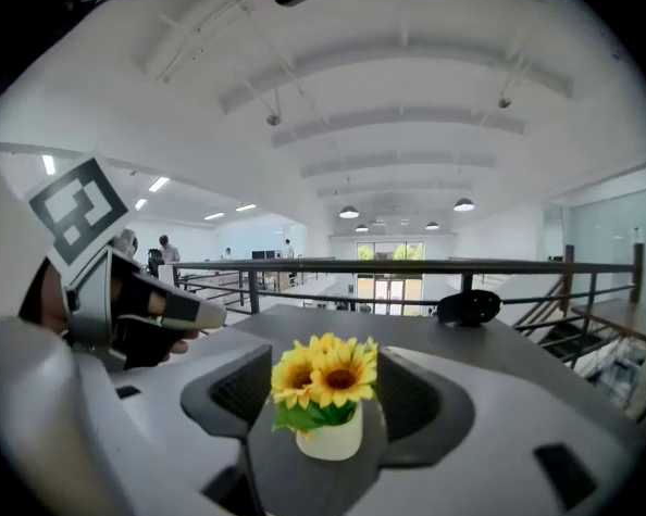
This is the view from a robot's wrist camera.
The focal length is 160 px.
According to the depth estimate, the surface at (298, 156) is 3.68 m from the camera.
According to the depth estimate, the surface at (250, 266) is 1.14 m from the camera.
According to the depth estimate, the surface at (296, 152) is 3.51 m from the camera.
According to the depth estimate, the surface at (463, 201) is 3.19 m from the camera.
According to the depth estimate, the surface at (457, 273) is 0.72 m from the camera.
